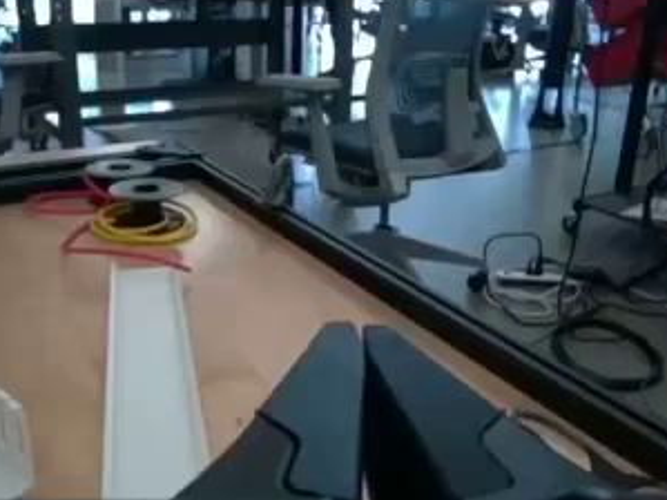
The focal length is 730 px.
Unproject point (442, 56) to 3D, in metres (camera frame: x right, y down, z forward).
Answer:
(0.296, -0.531, 2.006)

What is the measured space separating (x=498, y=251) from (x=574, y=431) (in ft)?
8.240

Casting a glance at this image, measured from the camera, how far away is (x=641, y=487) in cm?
37.0

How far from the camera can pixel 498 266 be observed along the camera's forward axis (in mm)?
2728

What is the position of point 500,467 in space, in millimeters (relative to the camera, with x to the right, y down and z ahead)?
(14, 19, 64)

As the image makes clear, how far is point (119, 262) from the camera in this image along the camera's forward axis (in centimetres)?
59.2

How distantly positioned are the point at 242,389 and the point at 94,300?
0.161 metres

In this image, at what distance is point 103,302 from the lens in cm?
52.3

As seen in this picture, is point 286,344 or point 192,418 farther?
point 286,344

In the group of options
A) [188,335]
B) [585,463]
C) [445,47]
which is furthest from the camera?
[445,47]

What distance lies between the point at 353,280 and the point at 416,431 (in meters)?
0.515

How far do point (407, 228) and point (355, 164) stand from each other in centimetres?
89.1

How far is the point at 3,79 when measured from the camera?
2.305 meters

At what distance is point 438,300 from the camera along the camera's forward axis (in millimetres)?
530

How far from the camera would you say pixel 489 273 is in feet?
8.595

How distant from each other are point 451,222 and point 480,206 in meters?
0.278

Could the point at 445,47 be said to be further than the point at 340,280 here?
Yes

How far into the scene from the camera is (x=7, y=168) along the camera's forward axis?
776 millimetres

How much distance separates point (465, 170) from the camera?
2198mm

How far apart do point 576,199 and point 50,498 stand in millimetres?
3198

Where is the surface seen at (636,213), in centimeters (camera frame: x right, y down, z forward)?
(119.8, -14.8, 295.9)

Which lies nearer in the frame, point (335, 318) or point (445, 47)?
point (335, 318)

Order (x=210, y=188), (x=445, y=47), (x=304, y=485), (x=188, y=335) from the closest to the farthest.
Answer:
(x=304, y=485) < (x=188, y=335) < (x=210, y=188) < (x=445, y=47)
